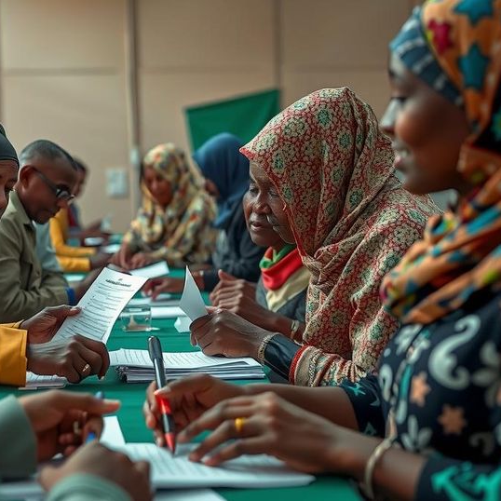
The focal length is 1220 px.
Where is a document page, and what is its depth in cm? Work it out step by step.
Position in the image: (210, 474)
Edges: (112, 448), (312, 480)
Span in the image = sqrt((312 - 112)**2 + (480 - 448)**2) = 203 px
Actual span ~ 27.4 cm
Distance = focal length * actual span / span in the image = 1220 * 27.4 / 203 = 164.7 cm
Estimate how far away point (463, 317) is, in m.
1.585
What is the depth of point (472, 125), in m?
1.609
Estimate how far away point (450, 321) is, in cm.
159.6
